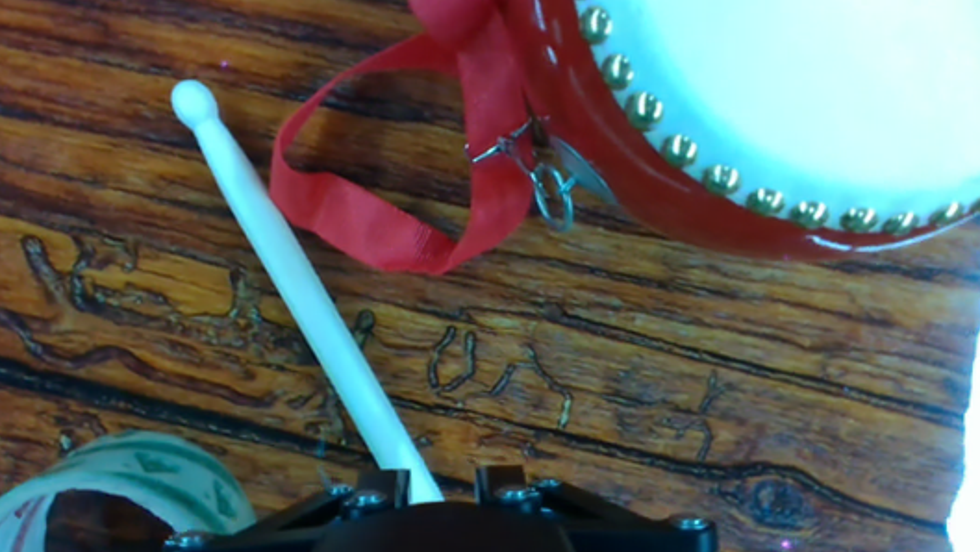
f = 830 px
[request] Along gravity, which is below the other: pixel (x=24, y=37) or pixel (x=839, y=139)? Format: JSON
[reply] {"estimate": "pixel (x=24, y=37)"}
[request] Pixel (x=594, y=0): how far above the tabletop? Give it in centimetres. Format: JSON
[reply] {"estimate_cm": 10.7}
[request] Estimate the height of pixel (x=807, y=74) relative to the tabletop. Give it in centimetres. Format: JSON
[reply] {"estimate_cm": 11.5}
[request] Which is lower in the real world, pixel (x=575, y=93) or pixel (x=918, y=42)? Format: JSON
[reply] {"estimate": "pixel (x=575, y=93)"}
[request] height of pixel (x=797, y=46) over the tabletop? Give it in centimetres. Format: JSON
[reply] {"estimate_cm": 11.6}
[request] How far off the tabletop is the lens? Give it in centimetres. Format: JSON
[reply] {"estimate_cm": 32.6}
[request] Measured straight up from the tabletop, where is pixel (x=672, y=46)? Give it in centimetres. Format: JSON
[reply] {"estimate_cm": 11.4}
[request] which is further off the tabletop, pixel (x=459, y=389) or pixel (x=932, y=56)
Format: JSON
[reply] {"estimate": "pixel (x=932, y=56)"}
